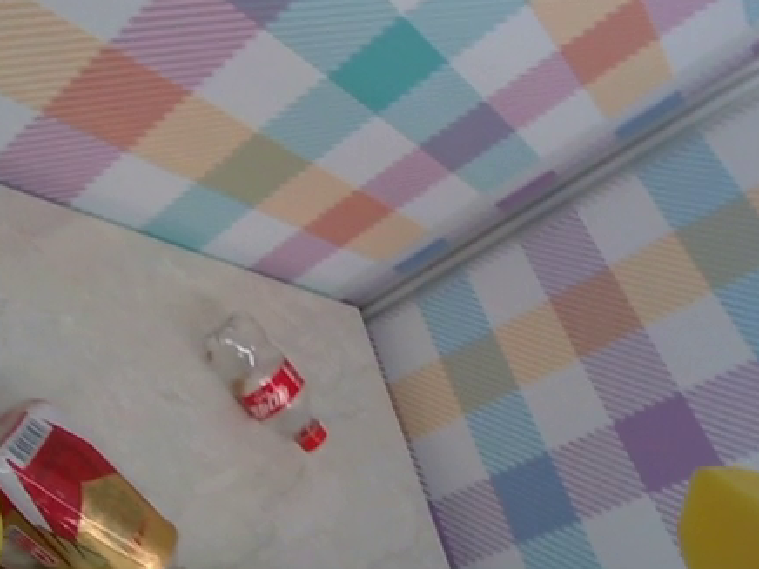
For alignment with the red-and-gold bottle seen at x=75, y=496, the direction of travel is left.
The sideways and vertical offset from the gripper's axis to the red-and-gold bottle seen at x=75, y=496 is 15.7 cm left and 24.7 cm down.
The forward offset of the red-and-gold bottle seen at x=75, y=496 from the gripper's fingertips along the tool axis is 23.8 cm.
